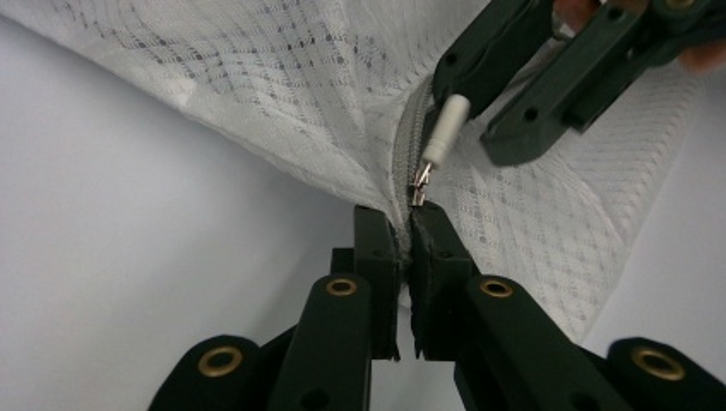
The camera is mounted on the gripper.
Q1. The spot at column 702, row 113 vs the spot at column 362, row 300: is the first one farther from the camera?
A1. yes

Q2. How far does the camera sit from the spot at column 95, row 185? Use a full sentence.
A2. The spot at column 95, row 185 sits 14.5 cm from the camera.

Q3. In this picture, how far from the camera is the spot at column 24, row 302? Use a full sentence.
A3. The spot at column 24, row 302 sits 12.2 cm from the camera.

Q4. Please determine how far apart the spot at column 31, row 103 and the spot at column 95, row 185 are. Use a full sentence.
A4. The Euclidean distance from the spot at column 31, row 103 to the spot at column 95, row 185 measures 5.9 cm.

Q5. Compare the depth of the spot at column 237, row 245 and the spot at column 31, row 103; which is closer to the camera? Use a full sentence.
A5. Of the spot at column 237, row 245 and the spot at column 31, row 103, the lower depth value goes to the spot at column 237, row 245.

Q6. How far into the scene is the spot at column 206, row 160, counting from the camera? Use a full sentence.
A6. From where the picture was taken, the spot at column 206, row 160 is about 15.3 cm away.

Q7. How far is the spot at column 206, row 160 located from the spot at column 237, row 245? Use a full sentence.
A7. The segment joining the spot at column 206, row 160 and the spot at column 237, row 245 has a length of 4.2 cm.

